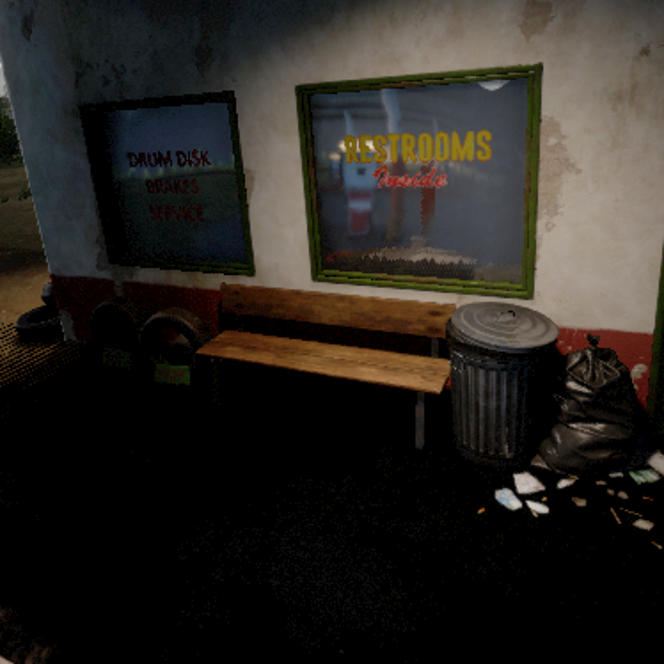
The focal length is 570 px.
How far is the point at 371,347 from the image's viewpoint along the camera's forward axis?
4815mm

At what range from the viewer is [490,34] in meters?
3.47

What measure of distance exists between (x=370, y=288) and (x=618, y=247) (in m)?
1.78

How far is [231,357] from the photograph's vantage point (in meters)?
4.66

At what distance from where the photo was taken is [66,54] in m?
4.84

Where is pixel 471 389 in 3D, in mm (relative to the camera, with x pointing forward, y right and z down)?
(3828, 898, 343)

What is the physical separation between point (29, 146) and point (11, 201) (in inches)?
469

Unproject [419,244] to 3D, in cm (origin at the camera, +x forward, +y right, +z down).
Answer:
(432, 66, -70)

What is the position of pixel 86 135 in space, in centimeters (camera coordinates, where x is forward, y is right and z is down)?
(510, -234, -188)

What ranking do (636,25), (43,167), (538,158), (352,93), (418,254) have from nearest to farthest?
(636,25) < (538,158) < (352,93) < (418,254) < (43,167)

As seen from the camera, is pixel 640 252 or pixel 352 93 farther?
pixel 352 93

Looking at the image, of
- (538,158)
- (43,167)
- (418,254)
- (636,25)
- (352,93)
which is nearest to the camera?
(636,25)

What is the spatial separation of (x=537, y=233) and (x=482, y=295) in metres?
0.60

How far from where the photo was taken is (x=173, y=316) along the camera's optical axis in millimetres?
4979

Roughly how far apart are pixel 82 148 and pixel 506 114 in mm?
3910

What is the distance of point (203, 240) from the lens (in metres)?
5.14

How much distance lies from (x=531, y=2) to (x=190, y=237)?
3.35 meters

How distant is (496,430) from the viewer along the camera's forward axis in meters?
3.88

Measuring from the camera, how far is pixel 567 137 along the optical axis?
3.56 metres

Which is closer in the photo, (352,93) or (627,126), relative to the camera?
(627,126)

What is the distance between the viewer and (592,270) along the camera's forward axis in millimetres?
3859

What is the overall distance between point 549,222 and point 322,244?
5.73 feet

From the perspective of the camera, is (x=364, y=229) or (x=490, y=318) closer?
(x=490, y=318)
